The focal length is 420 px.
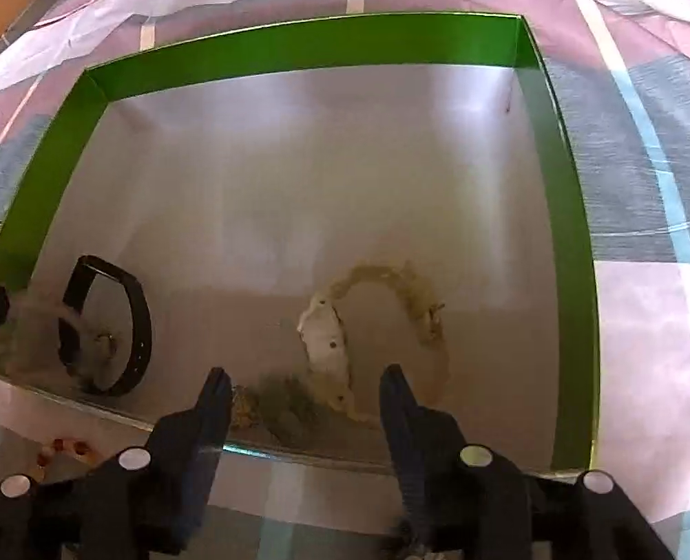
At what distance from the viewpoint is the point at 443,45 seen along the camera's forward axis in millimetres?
196

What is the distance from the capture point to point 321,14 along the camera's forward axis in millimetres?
312

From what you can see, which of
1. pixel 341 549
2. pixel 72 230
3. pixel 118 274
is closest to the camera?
pixel 341 549

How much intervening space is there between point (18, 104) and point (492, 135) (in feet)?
1.701

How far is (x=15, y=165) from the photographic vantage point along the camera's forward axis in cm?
30.4

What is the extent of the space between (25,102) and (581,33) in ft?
1.892

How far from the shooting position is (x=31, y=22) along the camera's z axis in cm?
51.2

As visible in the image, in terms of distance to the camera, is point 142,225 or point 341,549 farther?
point 142,225

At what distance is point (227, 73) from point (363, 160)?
3.89 inches

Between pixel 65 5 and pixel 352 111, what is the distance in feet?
1.993

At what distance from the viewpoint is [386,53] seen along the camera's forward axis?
0.679 feet

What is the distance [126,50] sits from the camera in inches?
13.24

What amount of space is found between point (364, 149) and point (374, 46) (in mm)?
62

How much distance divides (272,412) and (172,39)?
34.9 cm

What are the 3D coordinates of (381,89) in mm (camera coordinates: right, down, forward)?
(23, -112, 232)

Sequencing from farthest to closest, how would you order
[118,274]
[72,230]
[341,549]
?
[72,230]
[118,274]
[341,549]

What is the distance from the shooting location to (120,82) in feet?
0.764

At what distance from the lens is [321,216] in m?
0.228

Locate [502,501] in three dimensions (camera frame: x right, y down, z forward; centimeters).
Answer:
(2.8, 3.9, 6.4)

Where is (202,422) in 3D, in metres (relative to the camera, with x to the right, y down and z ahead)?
(-0.031, 0.032, 0.087)

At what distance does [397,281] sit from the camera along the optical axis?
17.9 centimetres

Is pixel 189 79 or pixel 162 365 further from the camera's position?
pixel 189 79

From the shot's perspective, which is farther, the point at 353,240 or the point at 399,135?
the point at 399,135
